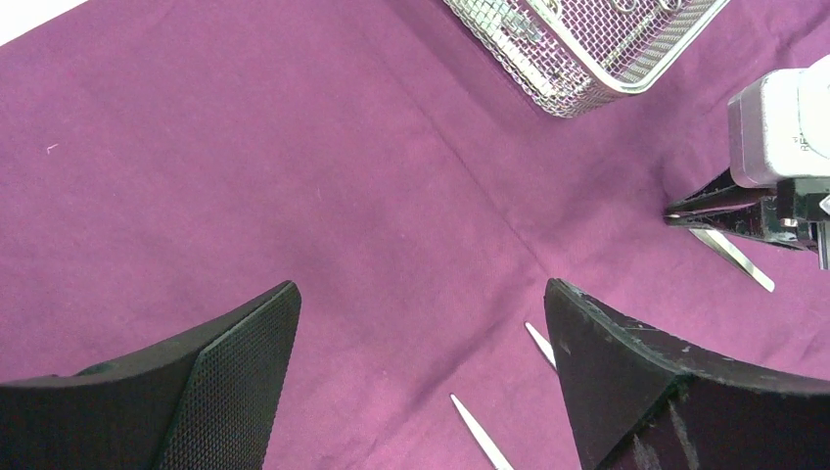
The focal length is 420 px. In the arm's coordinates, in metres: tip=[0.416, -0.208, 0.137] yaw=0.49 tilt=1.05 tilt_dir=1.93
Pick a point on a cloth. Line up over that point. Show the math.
Cloth: pixel (252, 144)
Going straight down, the gripper lands at: (381, 297)
Error right in the picture ≈ -0.080 m
Error up in the picture ≈ 0.089 m
Picture right, in the arm's axes = (cos(yaw), sin(yaw)) = (cos(0.49), sin(0.49)) = (0.882, 0.471)
Picture up, in the arm's axes = (-sin(yaw), cos(yaw)) = (-0.471, 0.882)
Move = error right · picture right + error up · picture up = -0.080 · (0.882, 0.471) + 0.089 · (-0.471, 0.882) = (-0.112, 0.041) m
Target = tip + move = (0.416, -0.208) + (-0.112, 0.041) = (0.304, -0.167) m
Length of the move = √((-0.112)² + 0.041²) = 0.119 m
Lined up to begin with (within 0.02 m)? 0.119 ≥ 0.02, so no
